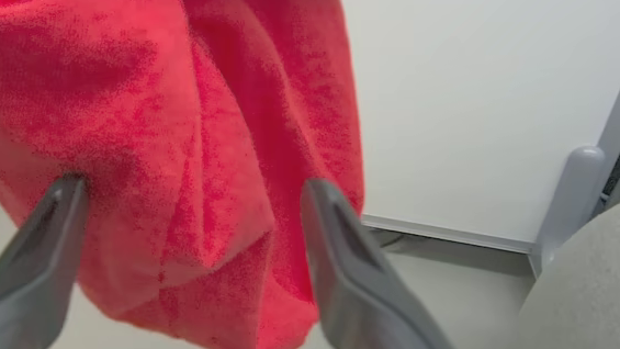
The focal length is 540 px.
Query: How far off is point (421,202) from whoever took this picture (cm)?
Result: 80.9 centimeters
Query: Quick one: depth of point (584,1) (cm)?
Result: 64.1 centimeters
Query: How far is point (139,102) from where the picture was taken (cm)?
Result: 9.3 centimeters
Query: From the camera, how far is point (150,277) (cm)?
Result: 11.2 centimeters
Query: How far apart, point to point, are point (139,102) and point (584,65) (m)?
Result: 0.686 meters
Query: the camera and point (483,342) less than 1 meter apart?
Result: yes
